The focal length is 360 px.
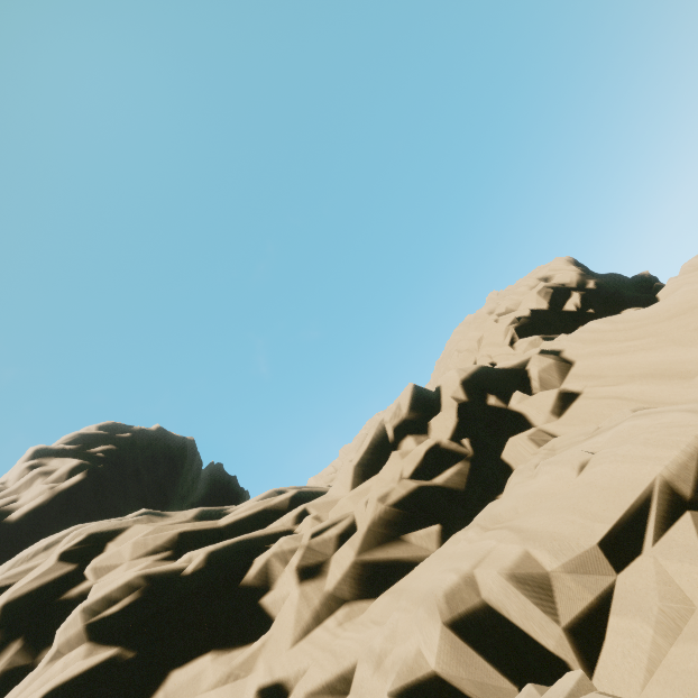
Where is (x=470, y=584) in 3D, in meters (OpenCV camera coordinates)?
(1.94, 3.74, 5.63)

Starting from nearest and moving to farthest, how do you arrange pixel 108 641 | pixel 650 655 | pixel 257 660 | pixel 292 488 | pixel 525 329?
pixel 650 655
pixel 257 660
pixel 108 641
pixel 292 488
pixel 525 329

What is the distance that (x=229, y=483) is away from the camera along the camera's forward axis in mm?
51112

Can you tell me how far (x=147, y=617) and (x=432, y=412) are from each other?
1020cm

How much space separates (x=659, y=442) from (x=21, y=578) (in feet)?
60.1

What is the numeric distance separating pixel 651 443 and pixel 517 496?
2.69m

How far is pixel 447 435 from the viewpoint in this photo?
11.8 metres

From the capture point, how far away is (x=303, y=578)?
9085 millimetres

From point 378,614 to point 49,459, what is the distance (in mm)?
39865

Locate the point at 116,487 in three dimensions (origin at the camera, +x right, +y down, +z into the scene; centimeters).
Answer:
(-2100, 1260, 3251)

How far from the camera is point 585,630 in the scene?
4.75 meters

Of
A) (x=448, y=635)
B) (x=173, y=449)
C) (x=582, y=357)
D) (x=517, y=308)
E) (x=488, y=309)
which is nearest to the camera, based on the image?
(x=448, y=635)

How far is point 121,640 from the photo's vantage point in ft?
29.4

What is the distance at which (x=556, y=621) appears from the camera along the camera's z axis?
191 inches

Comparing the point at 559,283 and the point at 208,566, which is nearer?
the point at 208,566

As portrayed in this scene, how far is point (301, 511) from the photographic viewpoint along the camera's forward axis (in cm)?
1230

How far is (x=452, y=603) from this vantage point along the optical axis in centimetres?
539

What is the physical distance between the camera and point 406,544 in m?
9.02

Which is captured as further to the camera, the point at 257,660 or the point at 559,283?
the point at 559,283

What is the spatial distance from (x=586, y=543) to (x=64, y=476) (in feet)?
126

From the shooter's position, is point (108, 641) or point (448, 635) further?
point (108, 641)

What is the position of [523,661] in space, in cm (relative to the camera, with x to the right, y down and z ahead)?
(238, 427, 482)

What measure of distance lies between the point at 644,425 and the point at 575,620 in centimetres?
363
